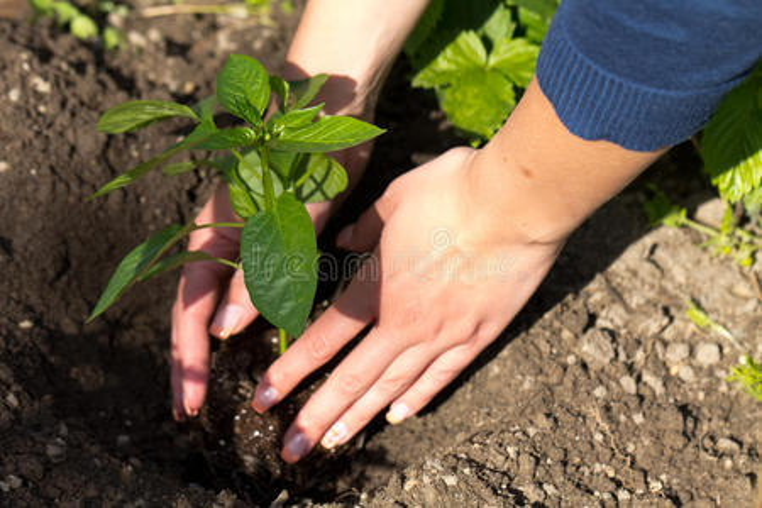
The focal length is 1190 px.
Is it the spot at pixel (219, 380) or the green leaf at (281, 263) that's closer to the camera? the green leaf at (281, 263)
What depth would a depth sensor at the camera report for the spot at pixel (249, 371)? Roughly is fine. 0.82 m
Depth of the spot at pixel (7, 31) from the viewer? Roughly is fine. 0.90 m
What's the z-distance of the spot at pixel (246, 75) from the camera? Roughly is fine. 0.65 m
